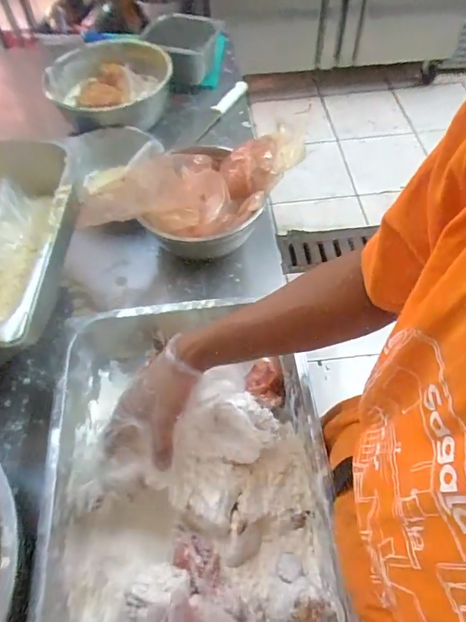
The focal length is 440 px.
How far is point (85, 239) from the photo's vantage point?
80.0 centimetres

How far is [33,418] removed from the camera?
2.142 feet

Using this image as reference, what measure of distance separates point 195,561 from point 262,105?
94.47 inches

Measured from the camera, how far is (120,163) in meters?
0.95

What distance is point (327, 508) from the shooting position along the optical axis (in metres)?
0.49

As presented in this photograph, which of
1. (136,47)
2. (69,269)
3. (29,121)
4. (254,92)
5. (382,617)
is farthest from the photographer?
(254,92)

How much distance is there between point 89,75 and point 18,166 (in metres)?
0.55

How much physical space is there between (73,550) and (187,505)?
0.16 meters

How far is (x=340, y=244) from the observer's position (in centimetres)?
184.0

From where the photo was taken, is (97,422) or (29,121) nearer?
(97,422)

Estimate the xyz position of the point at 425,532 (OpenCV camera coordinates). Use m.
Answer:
(0.112, 0.129, 0.254)

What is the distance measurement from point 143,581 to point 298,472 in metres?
0.21

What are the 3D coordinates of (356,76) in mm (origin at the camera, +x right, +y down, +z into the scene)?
(696, -1317, 2446)

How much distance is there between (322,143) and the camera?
7.293 feet

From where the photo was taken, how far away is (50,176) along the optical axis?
63.6cm

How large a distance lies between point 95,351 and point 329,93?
223.3cm

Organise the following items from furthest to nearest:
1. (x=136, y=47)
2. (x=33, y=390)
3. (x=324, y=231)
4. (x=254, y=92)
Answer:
(x=254, y=92) > (x=324, y=231) > (x=136, y=47) > (x=33, y=390)

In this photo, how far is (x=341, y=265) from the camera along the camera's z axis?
1.434 ft

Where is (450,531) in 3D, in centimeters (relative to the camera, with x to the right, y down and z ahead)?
(11.8, 12.0, 23.6)

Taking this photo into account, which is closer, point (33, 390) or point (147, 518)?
point (147, 518)

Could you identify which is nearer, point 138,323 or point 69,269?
point 138,323

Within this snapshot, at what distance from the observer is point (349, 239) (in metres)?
1.83

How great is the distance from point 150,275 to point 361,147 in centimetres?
189.4
